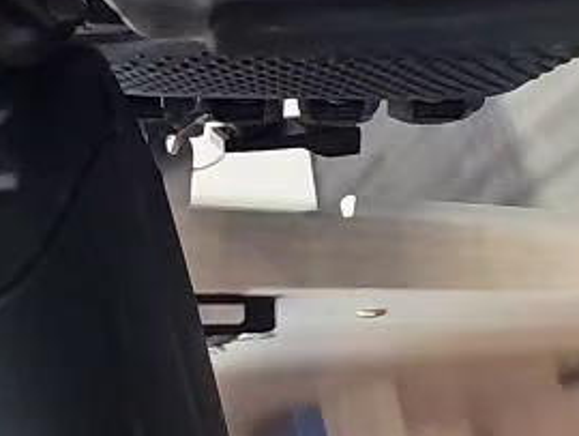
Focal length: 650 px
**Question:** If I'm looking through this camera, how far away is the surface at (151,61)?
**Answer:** Depth: 7.0 cm.

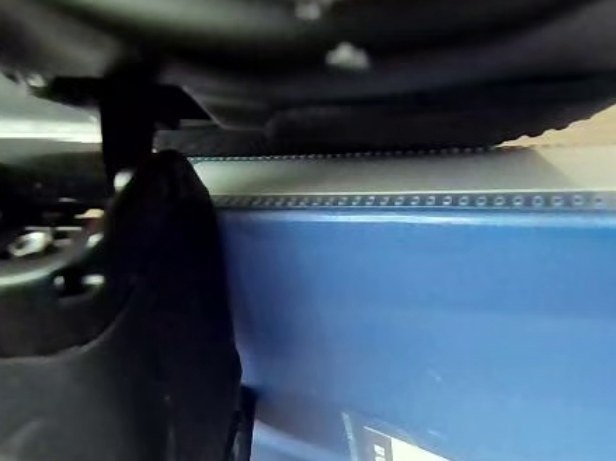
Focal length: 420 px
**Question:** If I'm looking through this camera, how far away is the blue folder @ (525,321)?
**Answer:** Depth: 6.4 cm.

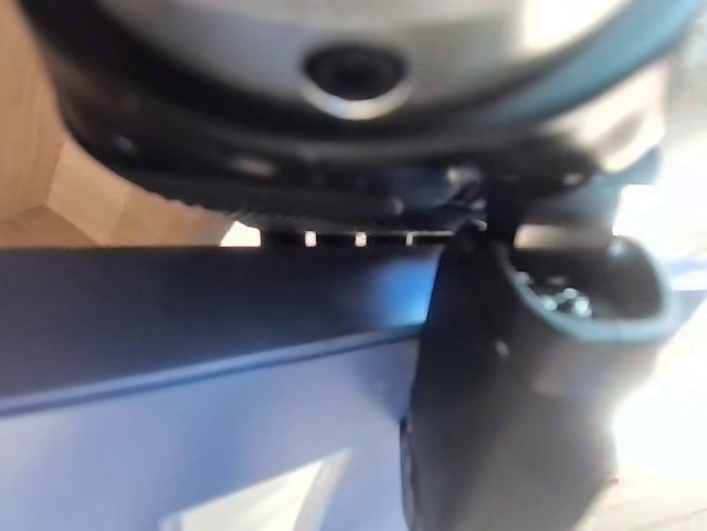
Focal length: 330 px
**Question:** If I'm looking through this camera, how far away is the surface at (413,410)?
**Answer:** Depth: 7.5 cm.

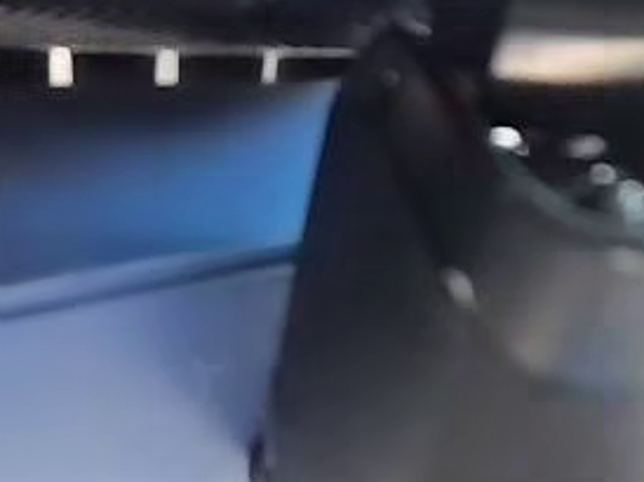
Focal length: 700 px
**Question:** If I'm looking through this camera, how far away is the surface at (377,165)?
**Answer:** Depth: 6.2 cm.

